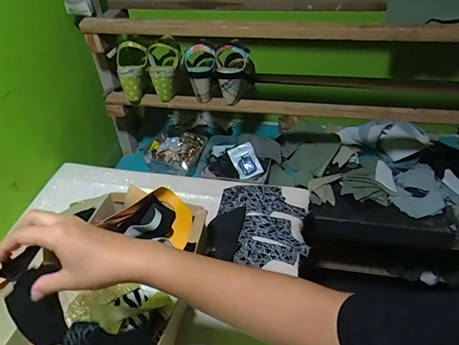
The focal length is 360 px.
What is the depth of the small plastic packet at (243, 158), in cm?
101.2
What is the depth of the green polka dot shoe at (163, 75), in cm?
89.8
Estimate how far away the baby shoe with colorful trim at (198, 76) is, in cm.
88.4
